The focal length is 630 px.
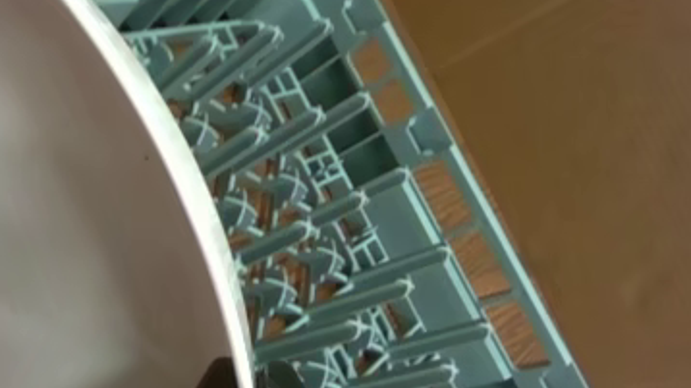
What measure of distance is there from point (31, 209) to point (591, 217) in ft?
1.917

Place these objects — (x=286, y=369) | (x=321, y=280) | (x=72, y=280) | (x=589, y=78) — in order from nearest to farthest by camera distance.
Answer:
(x=286, y=369) → (x=72, y=280) → (x=321, y=280) → (x=589, y=78)

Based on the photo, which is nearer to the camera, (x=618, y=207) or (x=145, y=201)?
(x=145, y=201)

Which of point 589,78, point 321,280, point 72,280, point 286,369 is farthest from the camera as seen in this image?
point 589,78

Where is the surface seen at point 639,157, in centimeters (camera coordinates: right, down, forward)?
(25.2, -3.3, 58.7)

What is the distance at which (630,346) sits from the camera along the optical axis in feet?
2.069

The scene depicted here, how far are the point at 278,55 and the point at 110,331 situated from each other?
33.9cm

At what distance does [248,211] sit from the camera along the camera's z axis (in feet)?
1.219

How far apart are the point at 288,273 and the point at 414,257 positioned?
0.271 feet

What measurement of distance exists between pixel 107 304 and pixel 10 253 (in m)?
0.022

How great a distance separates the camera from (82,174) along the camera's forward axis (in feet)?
0.343

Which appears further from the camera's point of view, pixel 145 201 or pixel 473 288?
pixel 473 288

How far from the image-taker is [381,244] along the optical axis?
1.471 feet

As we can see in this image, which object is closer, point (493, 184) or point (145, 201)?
point (145, 201)

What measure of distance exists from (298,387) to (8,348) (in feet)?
0.230

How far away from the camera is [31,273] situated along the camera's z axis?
11.4 cm

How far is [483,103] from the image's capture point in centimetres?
65.2

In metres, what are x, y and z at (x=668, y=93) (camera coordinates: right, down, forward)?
(0.266, -0.085, 0.564)

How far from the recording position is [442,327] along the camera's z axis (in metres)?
0.449

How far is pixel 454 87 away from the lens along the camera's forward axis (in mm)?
665

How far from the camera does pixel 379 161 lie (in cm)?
45.7

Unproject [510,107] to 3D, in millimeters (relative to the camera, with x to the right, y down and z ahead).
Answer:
(158, -85, 638)

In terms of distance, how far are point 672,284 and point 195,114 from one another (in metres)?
0.453
